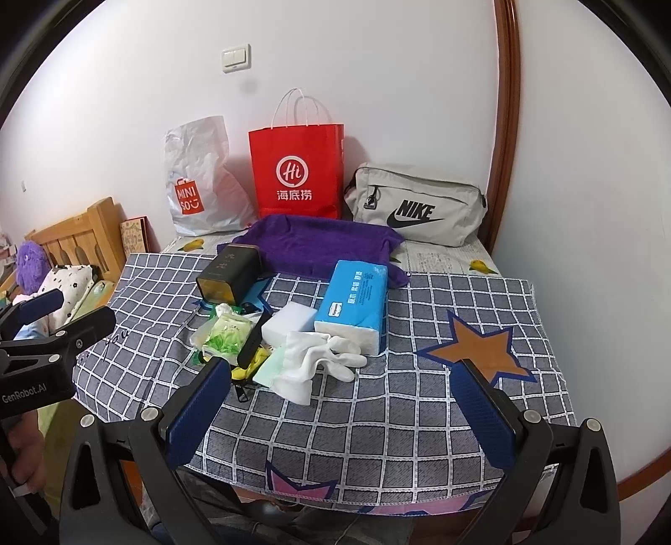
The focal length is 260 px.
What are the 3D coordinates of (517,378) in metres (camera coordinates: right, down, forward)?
(0.263, 0.138, 0.299)

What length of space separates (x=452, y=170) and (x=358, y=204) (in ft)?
1.097

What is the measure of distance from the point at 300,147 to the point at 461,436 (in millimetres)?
657

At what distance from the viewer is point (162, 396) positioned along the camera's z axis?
0.277m

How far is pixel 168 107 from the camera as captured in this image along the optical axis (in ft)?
1.853

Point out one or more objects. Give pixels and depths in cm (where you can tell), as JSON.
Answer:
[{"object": "white sponge block", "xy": [289, 324]}, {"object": "purple towel", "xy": [323, 243], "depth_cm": 61.0}, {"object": "blue tissue pack", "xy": [357, 300], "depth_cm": 36.5}, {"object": "green tissue packet", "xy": [227, 333], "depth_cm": 31.9}]

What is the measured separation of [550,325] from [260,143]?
0.856 m

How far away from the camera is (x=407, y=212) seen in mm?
599

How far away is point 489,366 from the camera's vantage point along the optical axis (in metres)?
0.323

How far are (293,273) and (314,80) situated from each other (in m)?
0.555

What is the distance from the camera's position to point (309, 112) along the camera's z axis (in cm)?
61.4

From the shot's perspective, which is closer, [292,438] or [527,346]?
[292,438]

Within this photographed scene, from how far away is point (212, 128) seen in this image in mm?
489

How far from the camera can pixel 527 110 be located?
1.479ft

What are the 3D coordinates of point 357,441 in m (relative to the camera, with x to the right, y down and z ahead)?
(0.018, 0.172, 0.246)

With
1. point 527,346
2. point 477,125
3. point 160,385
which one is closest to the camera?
point 160,385

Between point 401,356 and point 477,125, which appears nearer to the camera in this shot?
point 401,356

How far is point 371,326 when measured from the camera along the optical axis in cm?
33.3
